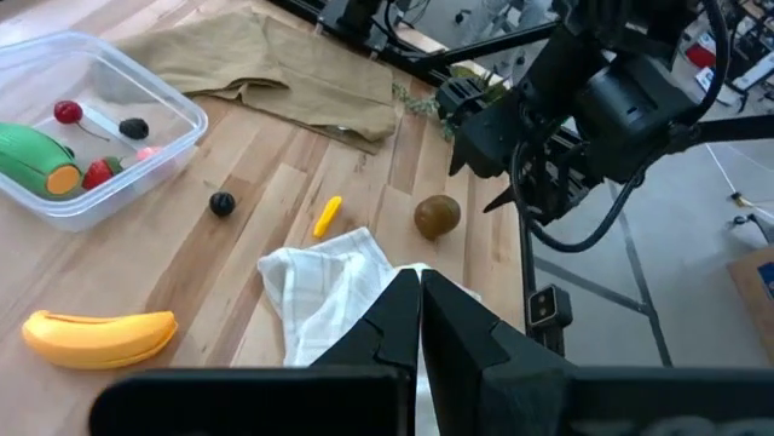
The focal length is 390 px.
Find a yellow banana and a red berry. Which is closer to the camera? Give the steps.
Yellow banana: at (81, 343), depth ≈ 27.7 cm
Red berry: at (68, 110), depth ≈ 38.5 cm
Comparison: 27.7 < 38.5
Closer: yellow banana
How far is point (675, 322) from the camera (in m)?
2.117
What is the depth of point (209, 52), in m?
0.539
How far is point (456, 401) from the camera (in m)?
0.071
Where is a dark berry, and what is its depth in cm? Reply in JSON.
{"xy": [133, 127], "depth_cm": 40.6}
